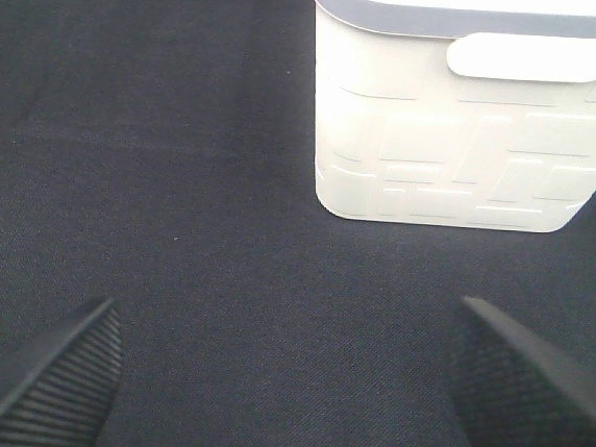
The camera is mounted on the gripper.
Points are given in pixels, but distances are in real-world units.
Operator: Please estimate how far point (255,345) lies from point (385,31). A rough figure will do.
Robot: 22 centimeters
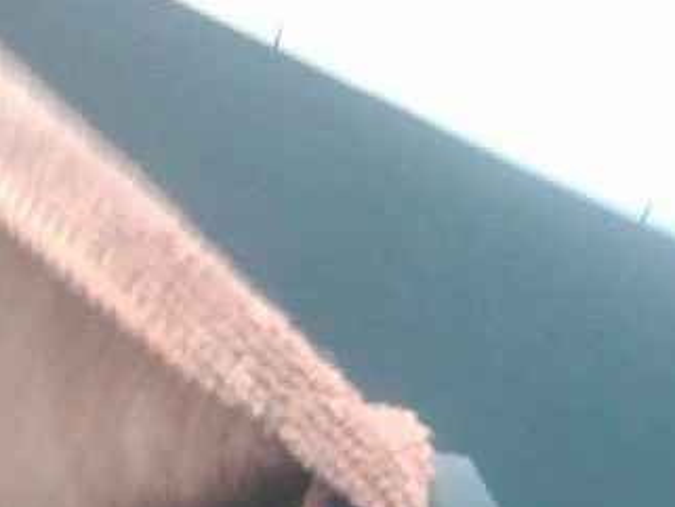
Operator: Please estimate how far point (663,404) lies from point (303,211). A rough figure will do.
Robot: 21 centimeters
